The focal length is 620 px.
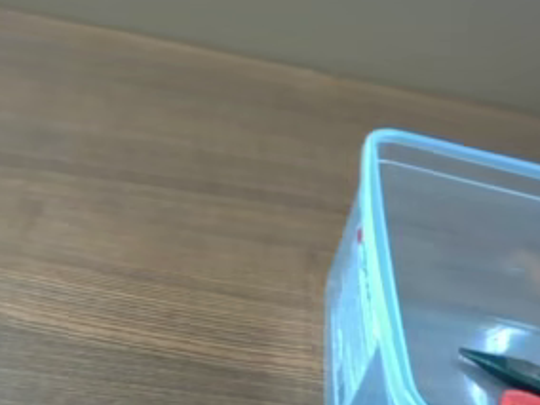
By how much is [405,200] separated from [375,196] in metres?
0.07

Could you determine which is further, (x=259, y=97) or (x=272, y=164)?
(x=259, y=97)

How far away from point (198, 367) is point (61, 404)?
2.69 inches

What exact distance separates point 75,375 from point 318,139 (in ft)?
0.98

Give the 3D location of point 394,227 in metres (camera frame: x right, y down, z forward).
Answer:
(0.066, 0.014, 0.344)

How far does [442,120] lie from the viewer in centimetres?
59.8

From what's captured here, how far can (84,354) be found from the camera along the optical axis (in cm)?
28.2

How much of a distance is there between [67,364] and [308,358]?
0.402 ft

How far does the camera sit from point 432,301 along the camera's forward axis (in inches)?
14.80

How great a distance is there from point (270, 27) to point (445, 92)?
0.19 meters

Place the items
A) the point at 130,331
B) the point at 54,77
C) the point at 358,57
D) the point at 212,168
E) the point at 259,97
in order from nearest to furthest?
1. the point at 130,331
2. the point at 212,168
3. the point at 54,77
4. the point at 259,97
5. the point at 358,57

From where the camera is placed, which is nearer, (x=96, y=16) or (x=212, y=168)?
(x=212, y=168)

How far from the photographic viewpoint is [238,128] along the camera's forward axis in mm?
495

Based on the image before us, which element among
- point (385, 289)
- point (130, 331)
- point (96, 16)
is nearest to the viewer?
point (385, 289)

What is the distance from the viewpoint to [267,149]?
479mm

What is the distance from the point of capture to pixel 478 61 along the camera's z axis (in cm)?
62.7

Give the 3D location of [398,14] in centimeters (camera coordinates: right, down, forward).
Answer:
(11.4, -17.0, 59.5)

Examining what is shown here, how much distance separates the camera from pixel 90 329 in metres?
0.29

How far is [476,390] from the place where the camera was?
333 millimetres

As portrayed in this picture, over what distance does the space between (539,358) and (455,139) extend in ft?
0.83

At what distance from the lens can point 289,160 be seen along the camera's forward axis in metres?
0.47

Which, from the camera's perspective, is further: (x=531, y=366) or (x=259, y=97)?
(x=259, y=97)

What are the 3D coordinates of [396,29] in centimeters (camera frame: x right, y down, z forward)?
(11.4, -15.9, 60.3)
